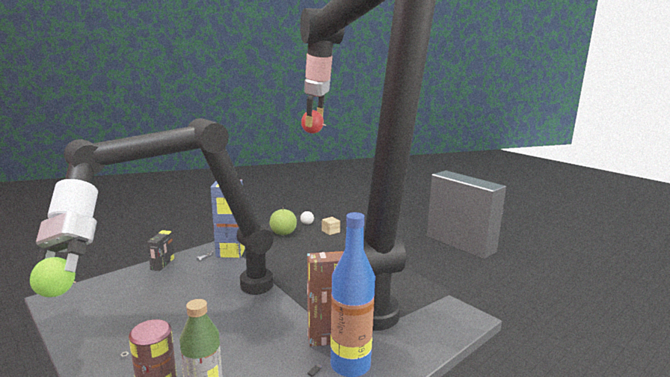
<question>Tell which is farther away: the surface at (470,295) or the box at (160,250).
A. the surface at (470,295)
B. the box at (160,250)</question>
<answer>A</answer>
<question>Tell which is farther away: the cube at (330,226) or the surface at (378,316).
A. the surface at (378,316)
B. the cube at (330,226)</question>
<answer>B</answer>
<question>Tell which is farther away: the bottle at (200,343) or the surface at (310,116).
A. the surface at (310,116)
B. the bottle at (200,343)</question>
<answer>A</answer>
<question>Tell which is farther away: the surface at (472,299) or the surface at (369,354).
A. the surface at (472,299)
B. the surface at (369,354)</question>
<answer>A</answer>
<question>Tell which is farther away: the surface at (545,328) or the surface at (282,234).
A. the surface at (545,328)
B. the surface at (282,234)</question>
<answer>A</answer>
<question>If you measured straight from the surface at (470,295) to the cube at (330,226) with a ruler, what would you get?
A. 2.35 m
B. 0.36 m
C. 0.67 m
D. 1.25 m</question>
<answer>D</answer>
